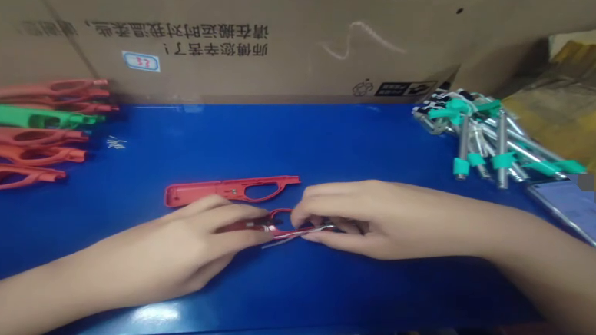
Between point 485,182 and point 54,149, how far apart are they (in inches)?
21.10

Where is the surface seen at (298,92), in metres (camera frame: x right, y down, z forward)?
(-0.003, -0.149, 0.405)

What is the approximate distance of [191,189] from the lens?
0.844 feet

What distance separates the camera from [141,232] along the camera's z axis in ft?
0.487

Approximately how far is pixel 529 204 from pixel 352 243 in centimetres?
26.4

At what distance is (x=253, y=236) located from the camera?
0.186 m

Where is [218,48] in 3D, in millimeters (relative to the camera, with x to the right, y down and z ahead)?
(-102, -195, 322)

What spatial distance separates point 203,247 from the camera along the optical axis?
0.497 feet

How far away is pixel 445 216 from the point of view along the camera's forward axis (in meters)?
0.178

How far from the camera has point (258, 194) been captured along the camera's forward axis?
269 mm

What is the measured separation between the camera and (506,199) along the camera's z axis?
34.4 cm

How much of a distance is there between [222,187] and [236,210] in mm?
84

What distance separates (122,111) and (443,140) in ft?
1.612

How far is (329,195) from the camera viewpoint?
199 mm

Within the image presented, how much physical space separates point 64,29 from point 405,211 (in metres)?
0.431

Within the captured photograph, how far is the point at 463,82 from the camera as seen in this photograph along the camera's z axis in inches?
18.15

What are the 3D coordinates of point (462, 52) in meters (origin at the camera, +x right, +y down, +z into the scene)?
(0.219, -0.204, 0.415)
